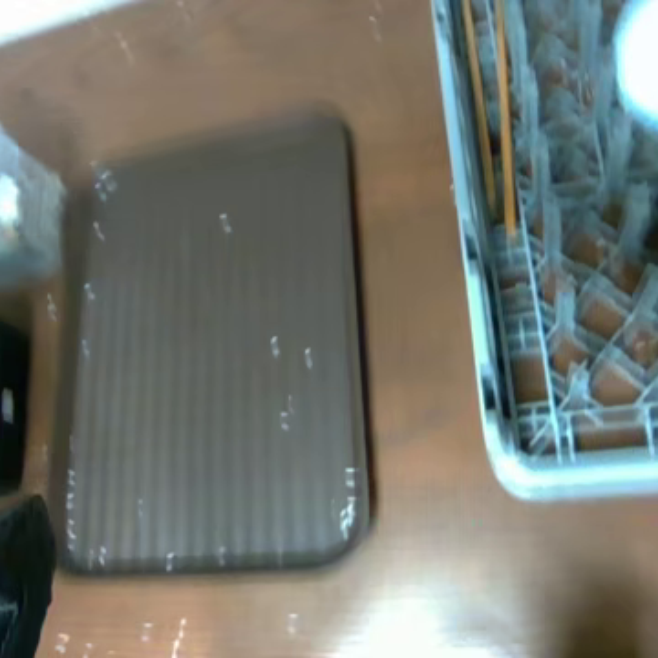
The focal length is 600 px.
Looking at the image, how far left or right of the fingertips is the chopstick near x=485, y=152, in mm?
right: 95 mm
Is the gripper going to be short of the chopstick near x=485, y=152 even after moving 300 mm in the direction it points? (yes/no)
yes
